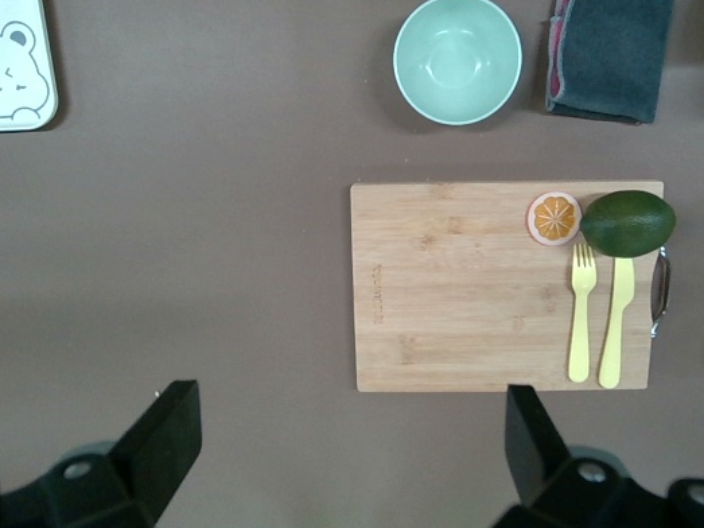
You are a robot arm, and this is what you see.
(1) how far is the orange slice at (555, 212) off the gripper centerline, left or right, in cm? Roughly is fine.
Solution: right 19 cm
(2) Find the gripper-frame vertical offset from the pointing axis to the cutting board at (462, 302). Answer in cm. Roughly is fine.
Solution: down 9 cm
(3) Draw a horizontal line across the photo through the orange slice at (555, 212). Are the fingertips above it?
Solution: no
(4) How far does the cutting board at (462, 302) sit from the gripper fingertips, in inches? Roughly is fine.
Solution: 16 in
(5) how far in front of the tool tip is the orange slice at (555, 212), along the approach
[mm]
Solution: 384 mm
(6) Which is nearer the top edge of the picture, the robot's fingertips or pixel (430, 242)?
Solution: pixel (430, 242)
